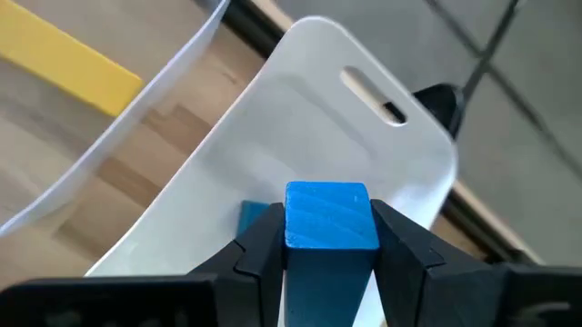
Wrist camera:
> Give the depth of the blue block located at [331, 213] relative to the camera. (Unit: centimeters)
The depth at the blue block located at [331, 213] is 9.2 cm.
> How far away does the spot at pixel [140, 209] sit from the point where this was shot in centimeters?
By my estimate, the spot at pixel [140, 209] is 19.5 cm from the camera.
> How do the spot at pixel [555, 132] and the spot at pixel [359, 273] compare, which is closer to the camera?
Weighing the spot at pixel [555, 132] against the spot at pixel [359, 273] for camera distance, the nearer is the spot at pixel [359, 273].
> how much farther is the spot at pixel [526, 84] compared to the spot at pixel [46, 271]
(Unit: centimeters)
The front-to-back separation from the spot at pixel [46, 271] back to the spot at pixel [526, 84] is 93.8 cm.
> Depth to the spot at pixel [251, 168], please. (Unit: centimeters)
The spot at pixel [251, 168] appears at a camera distance of 22.2 cm.
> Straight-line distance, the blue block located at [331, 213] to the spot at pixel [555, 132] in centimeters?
As the crow flies, the blue block located at [331, 213] to the spot at pixel [555, 132] is 146.0 cm.
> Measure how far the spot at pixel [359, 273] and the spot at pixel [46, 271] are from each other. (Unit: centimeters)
The direct distance between the spot at pixel [359, 273] and the spot at pixel [46, 271] works out to 19.0 cm.
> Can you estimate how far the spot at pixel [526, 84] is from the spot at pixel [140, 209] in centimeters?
From the spot at pixel [140, 209] to the spot at pixel [526, 84] it is 138.4 cm.
